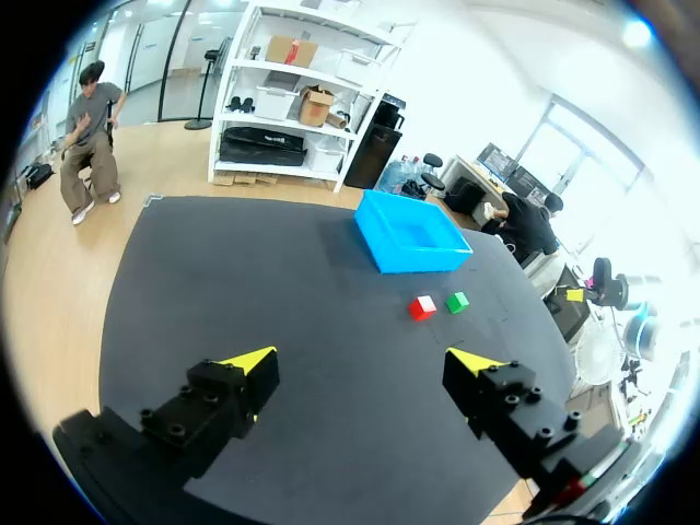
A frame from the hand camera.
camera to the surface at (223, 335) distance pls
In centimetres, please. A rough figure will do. 22 centimetres.
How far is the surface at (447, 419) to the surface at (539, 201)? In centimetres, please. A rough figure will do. 309 centimetres.
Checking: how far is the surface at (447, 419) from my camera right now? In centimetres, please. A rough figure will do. 26 centimetres.
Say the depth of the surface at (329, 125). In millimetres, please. 1528 millimetres.
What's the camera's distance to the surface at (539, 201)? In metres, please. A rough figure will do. 2.20 metres.
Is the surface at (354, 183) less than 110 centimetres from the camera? No.
